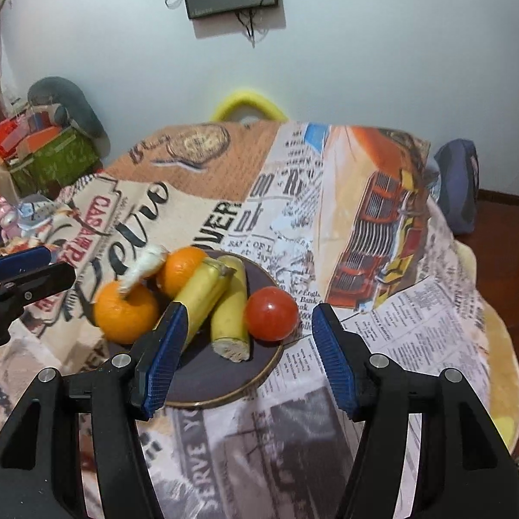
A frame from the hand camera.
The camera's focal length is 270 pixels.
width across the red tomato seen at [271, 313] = 4.7 cm
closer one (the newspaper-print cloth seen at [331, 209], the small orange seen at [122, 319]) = the small orange
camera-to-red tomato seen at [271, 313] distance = 21.7 cm
